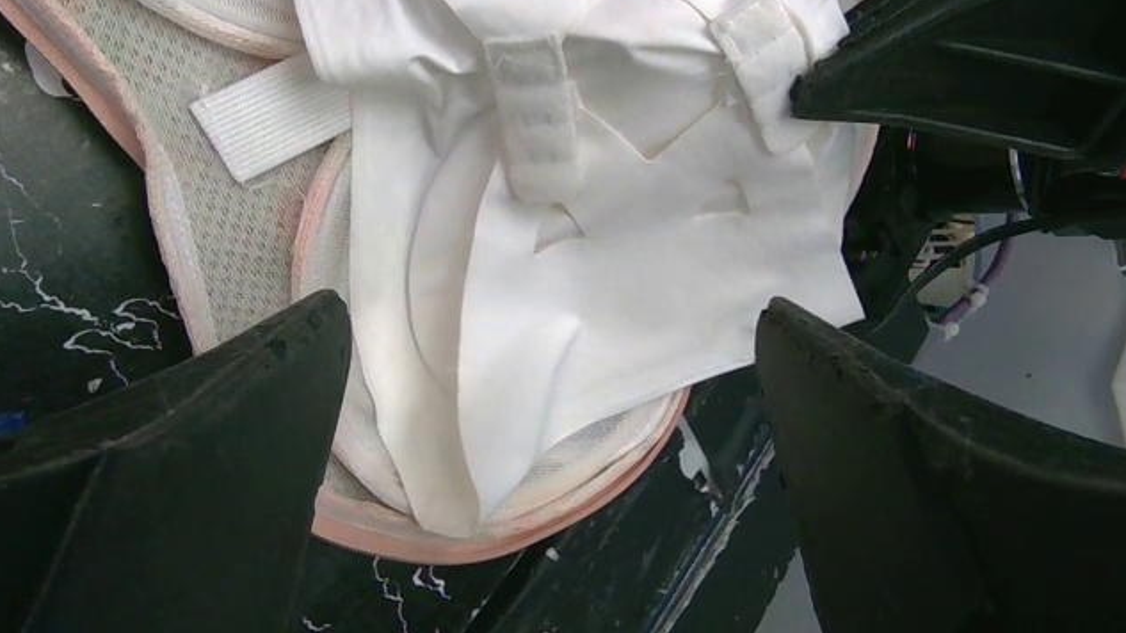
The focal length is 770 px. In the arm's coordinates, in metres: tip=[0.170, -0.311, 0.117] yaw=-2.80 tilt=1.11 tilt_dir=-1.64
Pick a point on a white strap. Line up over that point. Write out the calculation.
White strap: pixel (280, 111)
Spot straight below the gripper: (390, 298)
Offset right in the picture ~ -0.029 m
Offset up in the picture ~ 0.046 m
Picture right, in the arm's axes = (cos(yaw), sin(yaw)) = (cos(-2.80), sin(-2.80)) = (-0.942, -0.335)
Picture up, in the arm's axes = (-sin(yaw), cos(yaw)) = (0.335, -0.942)
Move = offset right * picture right + offset up * picture up = -0.029 * (-0.942, -0.335) + 0.046 * (0.335, -0.942) = (0.043, -0.034) m
New position = tip + move = (0.170, -0.311) + (0.043, -0.034) = (0.213, -0.345) m
Distance to move = sqrt(0.043**2 + (-0.034)**2) = 0.055 m
Already lined up (within 0.02 m)? 0.055 >= 0.02, so no
